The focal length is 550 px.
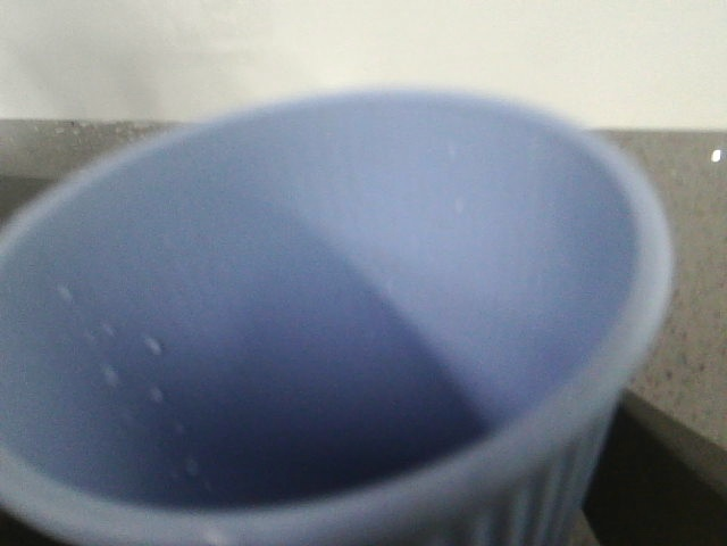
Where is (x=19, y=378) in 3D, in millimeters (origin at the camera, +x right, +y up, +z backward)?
(-49, -16, -78)

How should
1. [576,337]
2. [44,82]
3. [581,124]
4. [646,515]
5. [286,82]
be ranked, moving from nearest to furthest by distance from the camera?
[646,515], [576,337], [581,124], [286,82], [44,82]

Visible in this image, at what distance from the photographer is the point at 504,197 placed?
0.374 ft

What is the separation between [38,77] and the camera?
0.458 meters

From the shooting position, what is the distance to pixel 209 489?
11.3cm

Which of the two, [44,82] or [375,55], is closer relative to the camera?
[375,55]

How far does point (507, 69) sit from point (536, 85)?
1.9 cm

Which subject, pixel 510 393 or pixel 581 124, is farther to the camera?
pixel 581 124

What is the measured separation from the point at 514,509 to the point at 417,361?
0.233 feet

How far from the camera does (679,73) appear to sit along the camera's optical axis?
11.37 inches

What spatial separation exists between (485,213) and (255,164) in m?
0.049

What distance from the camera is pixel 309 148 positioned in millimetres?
117

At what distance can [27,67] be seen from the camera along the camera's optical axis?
1.495ft

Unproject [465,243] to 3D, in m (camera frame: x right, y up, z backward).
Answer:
(0.021, 0.004, -0.121)

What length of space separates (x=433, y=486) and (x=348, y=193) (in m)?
0.073

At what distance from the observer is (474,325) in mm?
126

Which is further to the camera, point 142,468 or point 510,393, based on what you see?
point 510,393

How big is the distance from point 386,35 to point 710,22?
167 millimetres

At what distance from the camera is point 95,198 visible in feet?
0.308

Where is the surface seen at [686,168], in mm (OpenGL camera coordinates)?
(152, 44, -267)

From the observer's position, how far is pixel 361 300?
0.432 feet

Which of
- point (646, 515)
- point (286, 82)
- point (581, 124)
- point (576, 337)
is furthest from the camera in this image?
point (286, 82)

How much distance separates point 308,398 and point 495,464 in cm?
7.9
